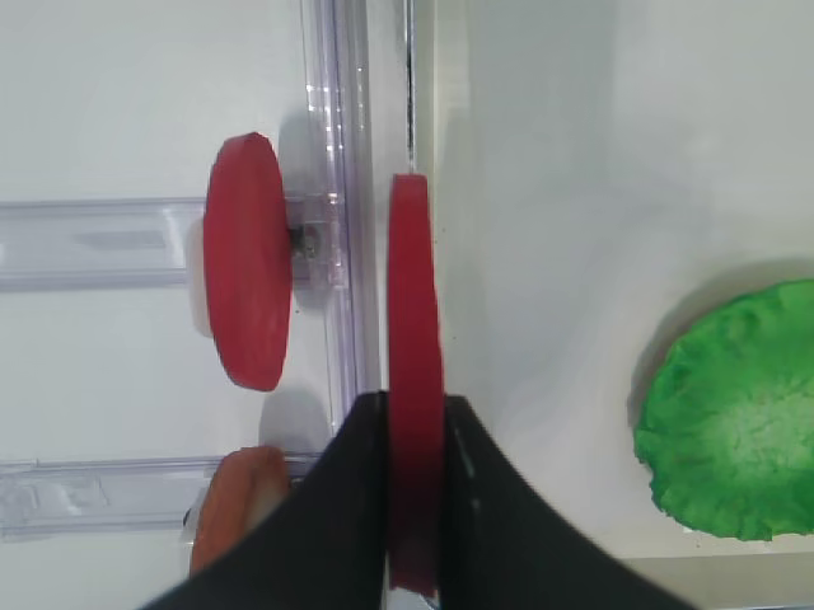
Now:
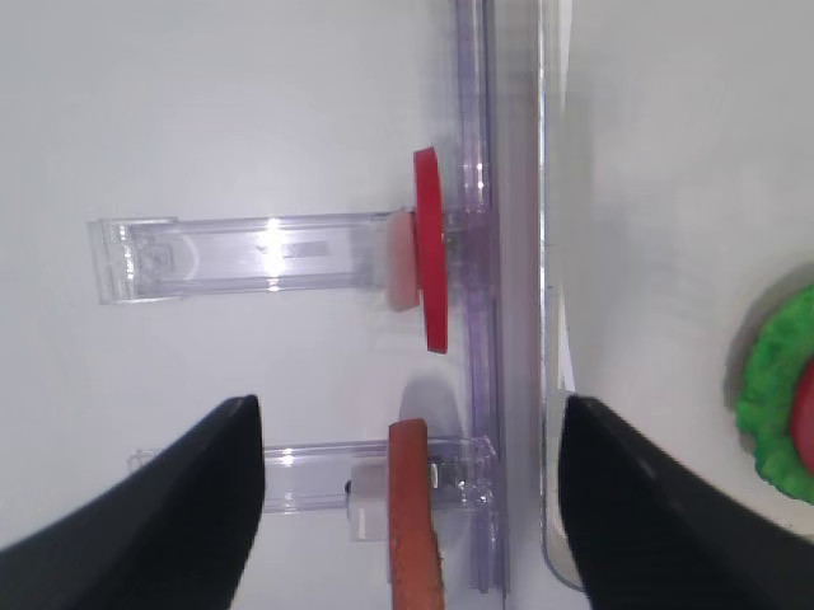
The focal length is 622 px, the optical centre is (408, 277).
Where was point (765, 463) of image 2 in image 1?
[663, 493]
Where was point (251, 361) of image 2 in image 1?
[80, 366]
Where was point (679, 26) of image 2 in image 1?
out of view
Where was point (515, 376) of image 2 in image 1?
hidden
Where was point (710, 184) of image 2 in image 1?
[623, 176]
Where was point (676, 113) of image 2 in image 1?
[585, 88]
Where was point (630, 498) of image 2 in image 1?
on the gripper
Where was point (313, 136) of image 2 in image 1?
[136, 100]
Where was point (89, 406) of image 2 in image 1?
out of view
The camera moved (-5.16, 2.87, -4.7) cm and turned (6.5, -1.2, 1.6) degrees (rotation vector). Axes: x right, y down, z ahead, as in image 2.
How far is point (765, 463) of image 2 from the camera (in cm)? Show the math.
Match in image 1: (663, 493)
Lens distortion: small
Corrected for the turn = (663, 493) rotated by (-6.5, 1.2, -1.6) degrees = (698, 570)
Parallax in y = 570 - 463 = 107 px
Pixels from centre = 570 - 277 = 293 px
Depth = (focal length * move down - pixels from centre * move ahead) / parallax = (622 * 2.87 - 293 * (-4.7)) / 107 = (1785.14 - (-1377.1)) / 107 = 3162.24 / 107 = 29.6 cm
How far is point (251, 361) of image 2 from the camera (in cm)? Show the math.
Match in image 1: (80, 366)
Lens distortion: small
Corrected for the turn = (80, 366) rotated by (-6.5, 1.2, -1.6) degrees = (93, 447)
Parallax in x = 93 - 251 = -158 px
Pixels from centre = 93 - 408 = -315 px
Depth = (focal length * move right - pixels from centre * move ahead) / parallax = (622 * (-5.16) - (-315) * (-4.7)) / (-158) = (-3209.52 - 1480.5) / (-158) = -4690.02 / (-158) = 29.7 cm
